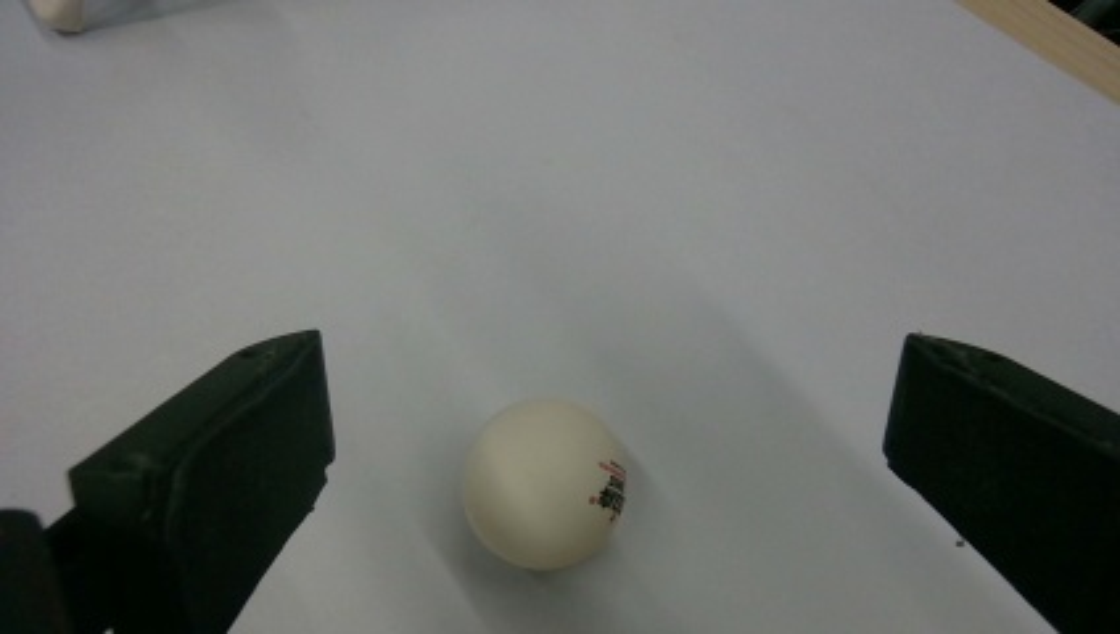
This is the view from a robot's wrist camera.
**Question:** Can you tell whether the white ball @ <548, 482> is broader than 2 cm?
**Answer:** yep

